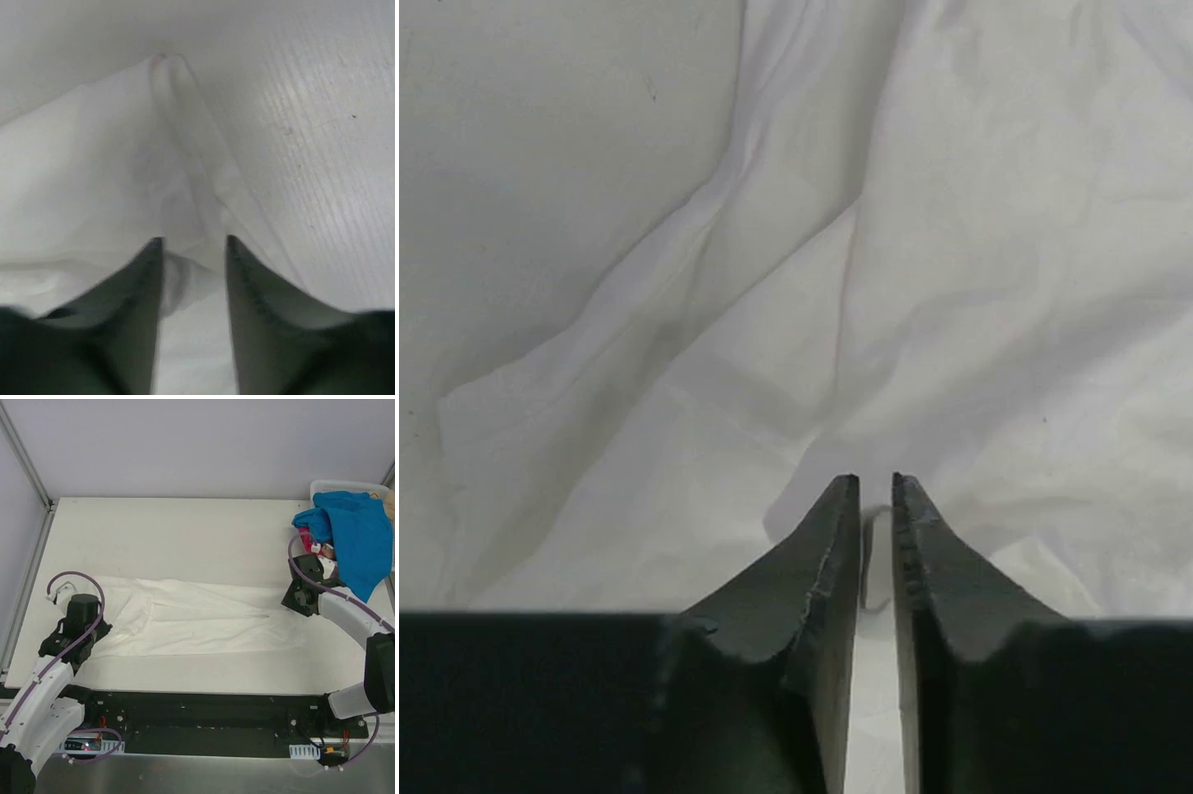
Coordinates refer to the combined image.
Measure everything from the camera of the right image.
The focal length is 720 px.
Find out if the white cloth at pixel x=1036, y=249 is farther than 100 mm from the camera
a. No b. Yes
b
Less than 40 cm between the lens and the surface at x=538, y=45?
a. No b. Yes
b
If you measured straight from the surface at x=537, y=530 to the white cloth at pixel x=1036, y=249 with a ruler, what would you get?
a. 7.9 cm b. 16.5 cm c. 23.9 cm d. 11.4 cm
b
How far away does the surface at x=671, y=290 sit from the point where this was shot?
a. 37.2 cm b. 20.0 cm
b
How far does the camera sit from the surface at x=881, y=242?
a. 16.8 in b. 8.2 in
b
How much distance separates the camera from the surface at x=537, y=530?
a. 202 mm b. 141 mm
a
